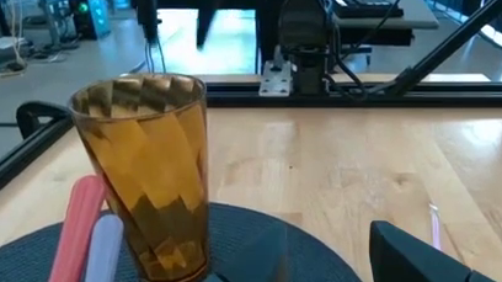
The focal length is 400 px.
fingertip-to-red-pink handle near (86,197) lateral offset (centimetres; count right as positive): -13.3
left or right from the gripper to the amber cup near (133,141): left
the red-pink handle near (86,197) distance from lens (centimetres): 24.0
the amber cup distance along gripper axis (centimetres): 13.9
